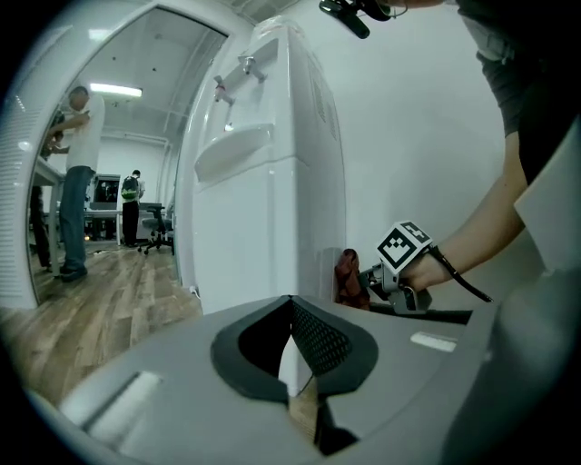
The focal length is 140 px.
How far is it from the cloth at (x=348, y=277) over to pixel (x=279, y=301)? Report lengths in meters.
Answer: Roughly 0.240 meters
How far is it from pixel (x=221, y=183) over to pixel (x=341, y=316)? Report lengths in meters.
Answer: Roughly 0.245 meters
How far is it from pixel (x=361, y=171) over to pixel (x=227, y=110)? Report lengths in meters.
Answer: Roughly 0.409 meters
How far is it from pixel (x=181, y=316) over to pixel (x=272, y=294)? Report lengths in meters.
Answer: Roughly 0.490 meters
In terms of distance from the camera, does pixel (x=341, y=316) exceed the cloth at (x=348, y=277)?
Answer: No
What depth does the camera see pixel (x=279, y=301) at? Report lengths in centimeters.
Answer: Roughly 9.5 centimeters
